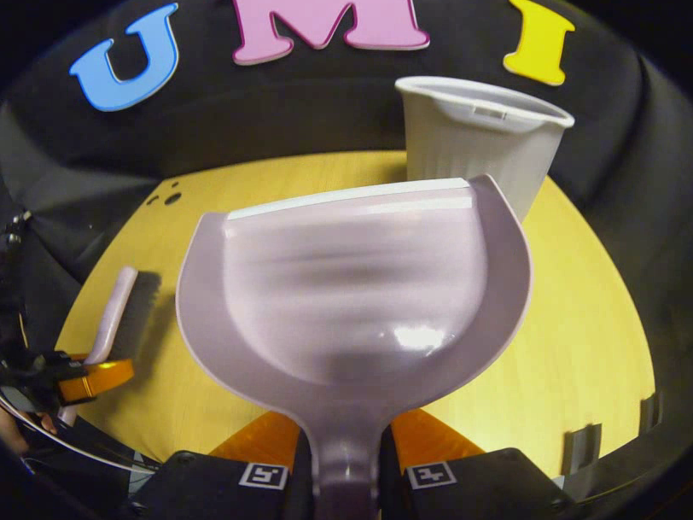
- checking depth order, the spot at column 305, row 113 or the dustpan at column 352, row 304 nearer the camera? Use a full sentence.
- Of the two, the spot at column 305, row 113 and the dustpan at column 352, row 304, the one nearest the camera is the dustpan at column 352, row 304.
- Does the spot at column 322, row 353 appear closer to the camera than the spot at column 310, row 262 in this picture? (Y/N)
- Y
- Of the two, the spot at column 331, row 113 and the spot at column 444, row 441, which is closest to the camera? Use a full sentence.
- Of the spot at column 331, row 113 and the spot at column 444, row 441, the shallower in depth is the spot at column 444, row 441.
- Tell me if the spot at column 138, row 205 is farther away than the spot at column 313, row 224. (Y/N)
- Y
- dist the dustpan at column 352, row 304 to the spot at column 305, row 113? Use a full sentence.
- The distance from the dustpan at column 352, row 304 to the spot at column 305, row 113 is 53.3 cm.
